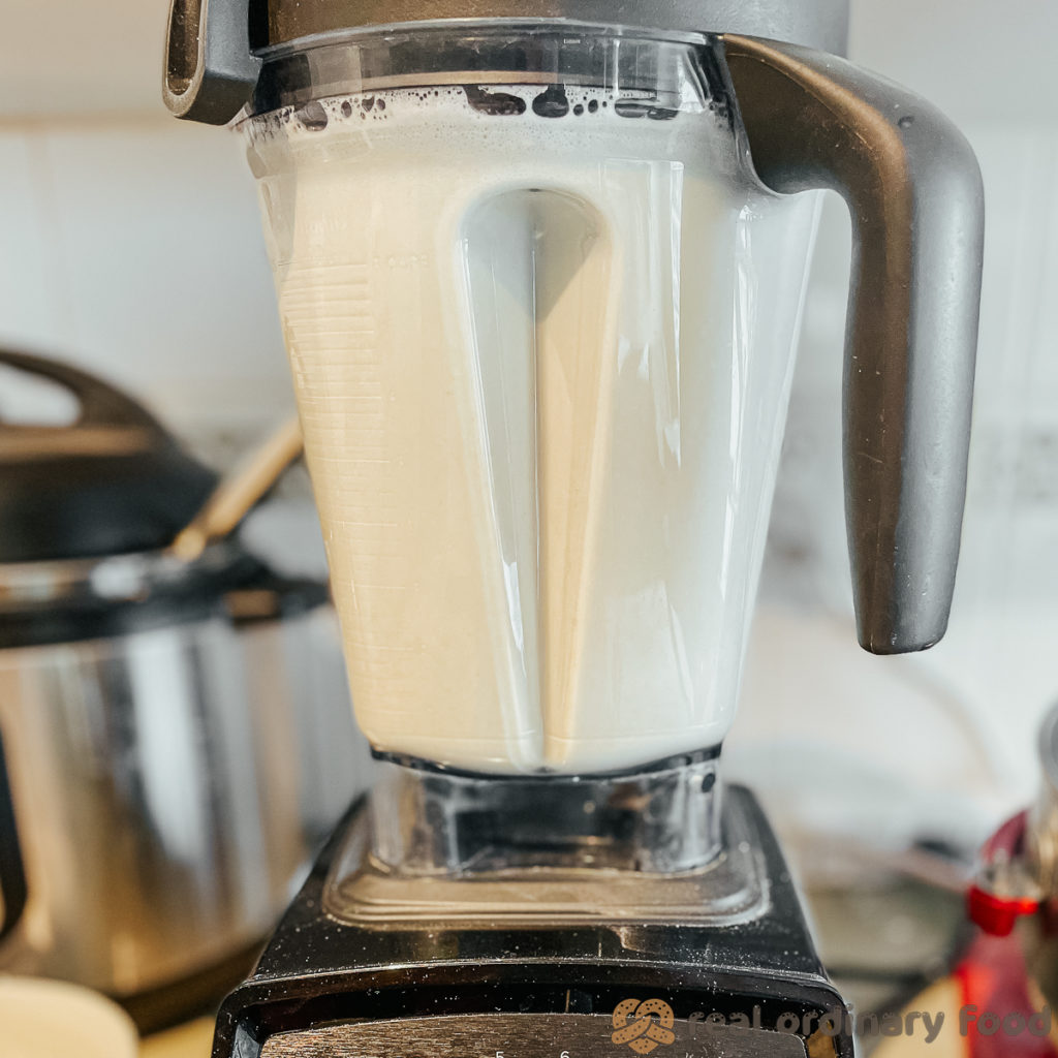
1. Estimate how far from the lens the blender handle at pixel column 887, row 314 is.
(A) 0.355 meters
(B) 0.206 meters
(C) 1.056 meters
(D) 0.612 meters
A
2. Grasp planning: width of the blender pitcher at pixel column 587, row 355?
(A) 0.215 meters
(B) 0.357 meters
A
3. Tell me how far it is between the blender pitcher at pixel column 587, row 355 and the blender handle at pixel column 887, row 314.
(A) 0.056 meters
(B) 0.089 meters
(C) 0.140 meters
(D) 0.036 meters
B
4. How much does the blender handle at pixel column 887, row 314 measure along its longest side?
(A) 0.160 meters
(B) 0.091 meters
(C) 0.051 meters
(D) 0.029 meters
A
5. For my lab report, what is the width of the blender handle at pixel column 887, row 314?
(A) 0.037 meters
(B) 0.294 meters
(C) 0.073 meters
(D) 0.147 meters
A
